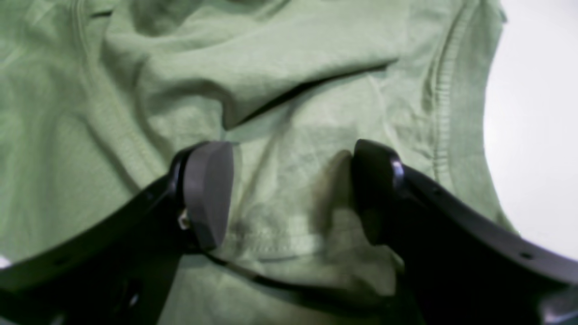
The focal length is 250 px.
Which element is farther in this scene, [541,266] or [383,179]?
[383,179]

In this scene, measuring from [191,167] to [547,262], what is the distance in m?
0.09

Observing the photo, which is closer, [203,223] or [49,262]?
[49,262]

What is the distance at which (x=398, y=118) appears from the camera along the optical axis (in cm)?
11.4

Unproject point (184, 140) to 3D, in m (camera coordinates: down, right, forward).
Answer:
(-0.010, -0.045, 0.105)

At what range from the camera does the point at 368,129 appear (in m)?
0.11

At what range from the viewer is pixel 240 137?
0.11 metres

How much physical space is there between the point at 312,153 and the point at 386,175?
33mm

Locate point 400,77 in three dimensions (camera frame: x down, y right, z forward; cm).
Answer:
(-4.0, 5.2, 11.7)

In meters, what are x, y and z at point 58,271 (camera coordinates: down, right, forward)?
(0.021, -0.045, 0.047)

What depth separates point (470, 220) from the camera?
2.38 inches

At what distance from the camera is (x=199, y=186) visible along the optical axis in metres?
0.07

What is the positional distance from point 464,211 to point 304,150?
59 mm

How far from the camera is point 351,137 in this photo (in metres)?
0.11

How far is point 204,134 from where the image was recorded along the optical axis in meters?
0.11

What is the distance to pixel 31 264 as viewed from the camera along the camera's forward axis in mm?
49

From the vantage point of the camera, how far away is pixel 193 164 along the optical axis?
0.08 meters

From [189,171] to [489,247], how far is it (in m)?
0.08
